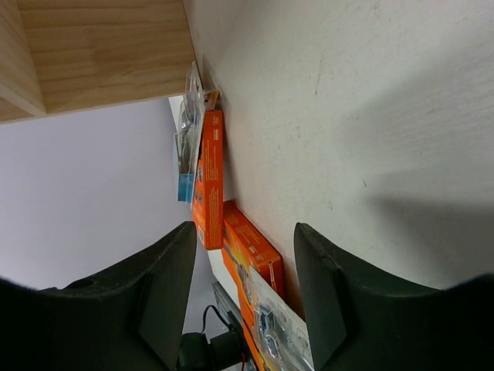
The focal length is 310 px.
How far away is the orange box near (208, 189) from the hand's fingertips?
~22.8 centimetres
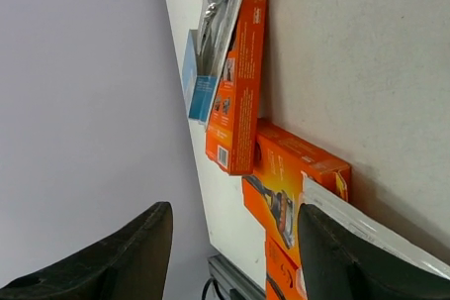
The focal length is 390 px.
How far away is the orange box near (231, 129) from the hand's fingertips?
~21.6 centimetres
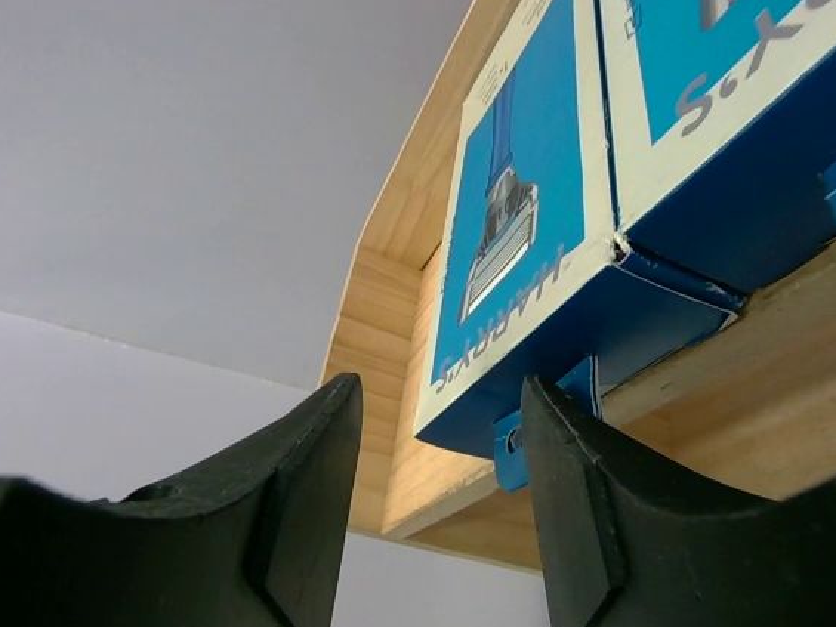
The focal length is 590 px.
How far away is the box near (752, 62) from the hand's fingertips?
~9.6 centimetres
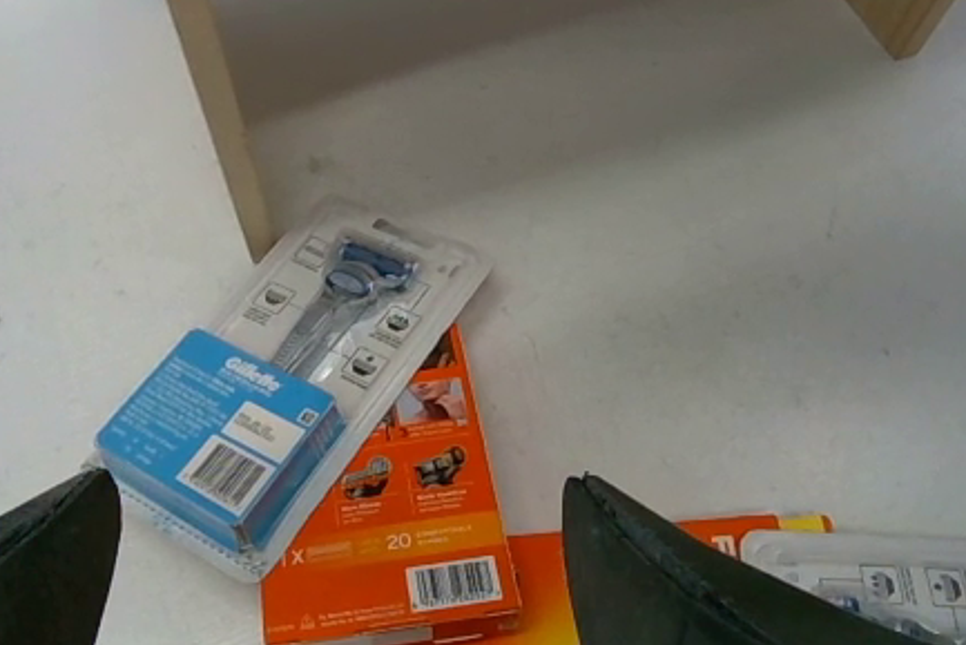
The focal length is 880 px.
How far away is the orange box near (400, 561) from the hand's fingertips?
~20.3 centimetres
